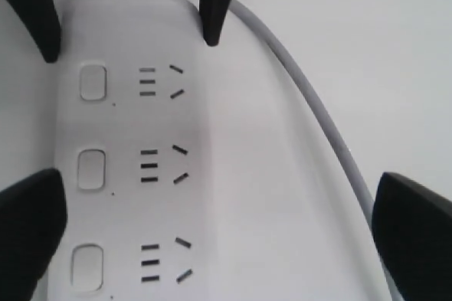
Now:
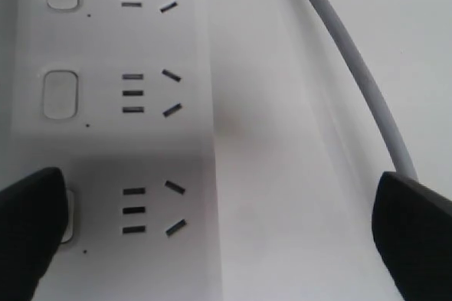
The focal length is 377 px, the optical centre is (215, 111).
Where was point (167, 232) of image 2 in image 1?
[177, 279]
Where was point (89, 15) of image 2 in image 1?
[114, 104]
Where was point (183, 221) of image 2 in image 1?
[190, 270]
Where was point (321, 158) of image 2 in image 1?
[305, 211]
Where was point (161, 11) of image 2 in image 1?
[171, 97]
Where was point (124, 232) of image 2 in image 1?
[143, 280]
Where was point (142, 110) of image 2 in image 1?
[157, 179]
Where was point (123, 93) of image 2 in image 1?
[141, 165]
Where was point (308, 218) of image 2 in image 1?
[295, 263]
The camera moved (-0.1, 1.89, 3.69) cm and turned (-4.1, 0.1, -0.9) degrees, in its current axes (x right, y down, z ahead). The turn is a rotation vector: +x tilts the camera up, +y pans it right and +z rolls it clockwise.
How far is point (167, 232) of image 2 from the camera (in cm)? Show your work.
In image 1: (177, 279)
Lens distortion: small
Corrected for the turn = (177, 279) rotated by (4.1, -0.1, 0.9) degrees = (175, 247)
Disparity in y = 247 - 232 = 15 px
Pixels from centre = 247 - 111 = 136 px
Depth = (focal length * move down - pixels from centre * move ahead) / disparity = (377 * 1.89 - 136 * 3.69) / 15 = (712.53 - 501.84) / 15 = 210.69 / 15 = 14.0 cm
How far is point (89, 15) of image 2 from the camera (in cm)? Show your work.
In image 1: (114, 104)
Lens distortion: small
Corrected for the turn = (114, 104) rotated by (4.1, -0.1, 0.9) degrees = (113, 75)
Disparity in y = 75 - 15 = 60 px
Pixels from centre = 75 - 111 = -36 px
Depth = (focal length * move down - pixels from centre * move ahead) / disparity = (377 * 1.89 - (-36) * 3.69) / 60 = (712.53 - (-132.84)) / 60 = 845.37 / 60 = 14.1 cm
